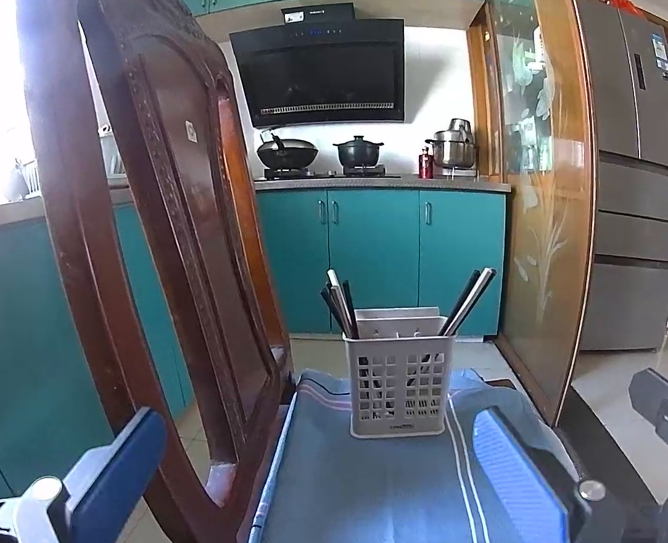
Is the camera closer to the spot at pixel x=621, y=485 than to the spot at pixel x=208, y=250?
=> no
Say the depth of the spot at pixel x=332, y=323.
=> 1881 mm
Which sits in front relative to the camera, the spot at pixel x=25, y=179 or the spot at pixel x=375, y=36?
=> the spot at pixel x=25, y=179
Say the depth of the spot at pixel x=482, y=158.
=> 2040 mm
